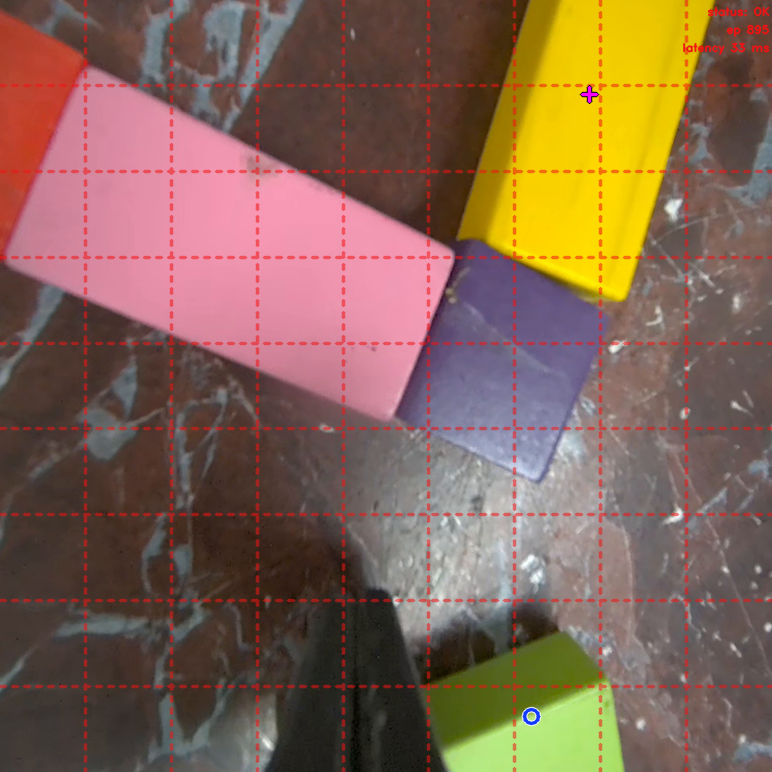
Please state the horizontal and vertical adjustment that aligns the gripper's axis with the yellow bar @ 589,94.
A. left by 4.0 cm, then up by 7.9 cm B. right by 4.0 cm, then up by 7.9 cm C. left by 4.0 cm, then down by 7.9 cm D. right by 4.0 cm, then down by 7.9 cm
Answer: B
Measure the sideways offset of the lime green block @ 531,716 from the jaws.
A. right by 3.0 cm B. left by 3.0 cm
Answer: A
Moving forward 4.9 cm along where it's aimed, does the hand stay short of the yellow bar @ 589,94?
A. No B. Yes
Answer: A
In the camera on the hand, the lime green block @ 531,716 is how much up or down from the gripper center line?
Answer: down by 1.2 cm
